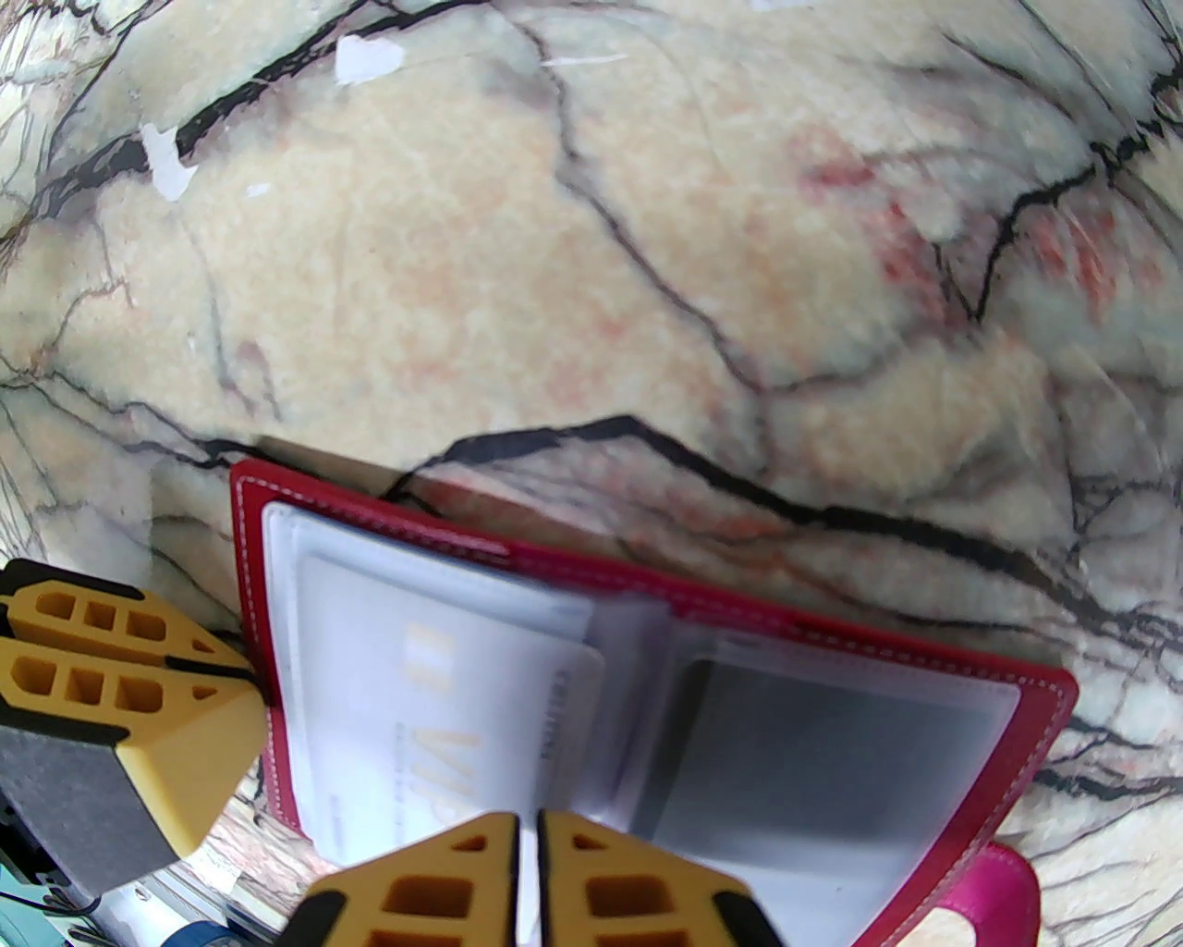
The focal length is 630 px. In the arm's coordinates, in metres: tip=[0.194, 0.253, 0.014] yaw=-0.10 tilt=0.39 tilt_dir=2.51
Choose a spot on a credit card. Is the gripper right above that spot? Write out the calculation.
Credit card: pixel (434, 703)
Spot straight below the gripper: (556, 771)
Offset right in the image ≈ -0.021 m
Offset up in the image ≈ 0.008 m
Image right, in the arm's axes = (cos(yaw), sin(yaw)) = (cos(-0.10), sin(-0.10)) = (0.995, -0.100)
Image up, in the arm's axes = (-sin(yaw), cos(yaw)) = (0.100, 0.995)
Move = offset right × image right + offset up × image up = -0.021 × (0.995, -0.100) + 0.008 × (0.100, 0.995) = (-0.020, 0.010) m
Goal = tip + move = (0.194, 0.253) + (-0.020, 0.010) = (0.174, 0.263) m
Distance to move = √((-0.020)² + 0.010²) = 0.022 m
Lined up (within 0.02 m)? 0.022 ≥ 0.02, so no
